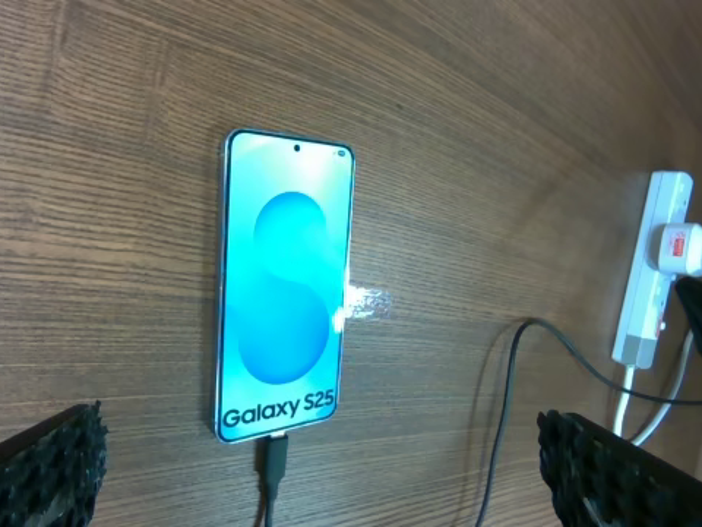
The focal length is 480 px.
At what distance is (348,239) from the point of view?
0.248m

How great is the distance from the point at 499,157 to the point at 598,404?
0.318 meters

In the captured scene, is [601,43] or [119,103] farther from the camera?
[601,43]

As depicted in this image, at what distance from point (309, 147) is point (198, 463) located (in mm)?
159

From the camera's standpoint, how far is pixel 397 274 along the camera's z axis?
28.7 centimetres

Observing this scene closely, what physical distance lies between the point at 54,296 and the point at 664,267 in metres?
0.513

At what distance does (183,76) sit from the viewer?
7.60 inches

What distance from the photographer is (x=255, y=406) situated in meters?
0.226

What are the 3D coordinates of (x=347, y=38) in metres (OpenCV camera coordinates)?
(-0.002, -0.114, 0.241)

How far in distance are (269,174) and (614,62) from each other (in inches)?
14.32

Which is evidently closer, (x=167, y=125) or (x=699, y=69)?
(x=167, y=125)

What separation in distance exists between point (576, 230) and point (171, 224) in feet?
1.148

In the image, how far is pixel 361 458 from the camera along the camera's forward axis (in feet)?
0.952

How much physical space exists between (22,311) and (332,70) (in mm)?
174

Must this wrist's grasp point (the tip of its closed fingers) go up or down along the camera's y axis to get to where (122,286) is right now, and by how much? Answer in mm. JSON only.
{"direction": "up", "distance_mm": 25}

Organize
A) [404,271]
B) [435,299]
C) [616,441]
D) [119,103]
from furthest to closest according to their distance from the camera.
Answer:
[435,299], [404,271], [119,103], [616,441]

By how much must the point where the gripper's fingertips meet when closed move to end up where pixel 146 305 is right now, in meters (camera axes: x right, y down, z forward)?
(-0.081, -0.016, 0.101)

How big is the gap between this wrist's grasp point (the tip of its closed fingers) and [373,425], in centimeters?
20.9

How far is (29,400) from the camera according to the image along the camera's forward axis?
0.568ft

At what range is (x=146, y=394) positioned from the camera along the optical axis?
201 mm

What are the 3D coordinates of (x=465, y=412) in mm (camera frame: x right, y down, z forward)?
(84, 109, 351)

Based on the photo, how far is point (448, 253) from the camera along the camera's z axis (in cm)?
31.4

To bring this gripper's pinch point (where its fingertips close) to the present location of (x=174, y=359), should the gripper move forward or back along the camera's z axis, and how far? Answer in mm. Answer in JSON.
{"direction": "forward", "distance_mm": 112}

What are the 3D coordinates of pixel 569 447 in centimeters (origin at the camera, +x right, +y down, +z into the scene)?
(4.2, 3.5, 9.1)

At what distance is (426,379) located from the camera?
0.318 metres

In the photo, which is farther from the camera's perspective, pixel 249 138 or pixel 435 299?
pixel 435 299

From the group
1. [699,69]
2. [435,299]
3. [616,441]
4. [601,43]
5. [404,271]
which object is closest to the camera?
[616,441]
